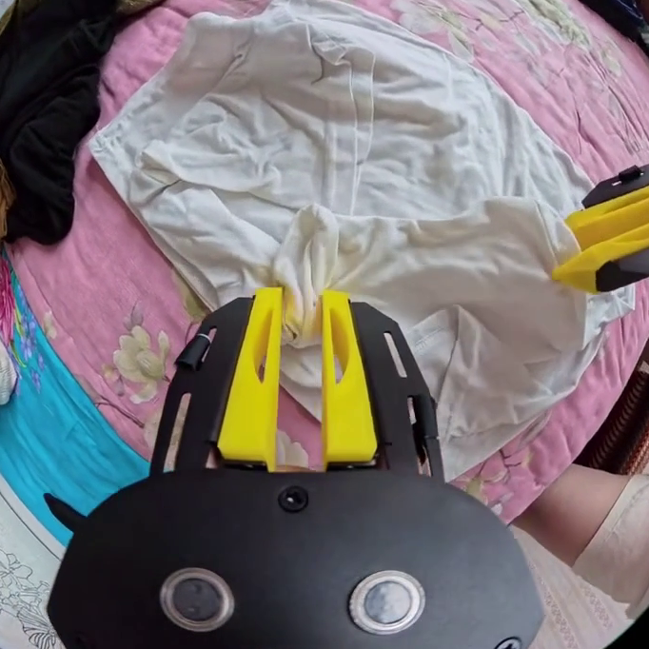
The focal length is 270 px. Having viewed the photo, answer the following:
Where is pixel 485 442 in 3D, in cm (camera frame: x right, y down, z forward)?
(11.4, 8.5, 16.3)

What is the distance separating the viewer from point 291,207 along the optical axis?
0.14 metres

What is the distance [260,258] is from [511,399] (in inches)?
7.29

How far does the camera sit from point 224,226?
0.444 feet

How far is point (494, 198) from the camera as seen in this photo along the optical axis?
0.440 feet

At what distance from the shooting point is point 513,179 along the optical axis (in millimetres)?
138

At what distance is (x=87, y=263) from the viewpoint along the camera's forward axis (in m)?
0.15

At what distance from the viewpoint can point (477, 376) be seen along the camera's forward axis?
0.16m

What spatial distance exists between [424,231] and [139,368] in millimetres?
213

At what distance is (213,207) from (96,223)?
0.10 metres

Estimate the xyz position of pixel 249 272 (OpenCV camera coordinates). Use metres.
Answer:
(-0.041, -0.028, 0.141)

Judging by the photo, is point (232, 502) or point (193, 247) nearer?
point (232, 502)

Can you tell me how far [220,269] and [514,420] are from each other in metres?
0.22

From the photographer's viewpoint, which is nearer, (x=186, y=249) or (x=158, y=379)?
(x=186, y=249)

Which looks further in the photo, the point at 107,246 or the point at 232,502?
the point at 107,246

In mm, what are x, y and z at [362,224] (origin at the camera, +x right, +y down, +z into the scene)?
(22, -56, 143)

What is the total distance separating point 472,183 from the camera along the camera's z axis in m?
0.14

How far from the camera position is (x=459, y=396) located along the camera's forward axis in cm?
16.2

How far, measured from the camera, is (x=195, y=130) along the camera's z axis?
5.10 inches

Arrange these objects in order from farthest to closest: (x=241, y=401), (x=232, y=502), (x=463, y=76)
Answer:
(x=463, y=76) → (x=241, y=401) → (x=232, y=502)

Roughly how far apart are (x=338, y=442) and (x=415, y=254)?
0.390 ft

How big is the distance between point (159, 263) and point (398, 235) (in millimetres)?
150

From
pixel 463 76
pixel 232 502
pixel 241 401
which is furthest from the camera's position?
pixel 463 76
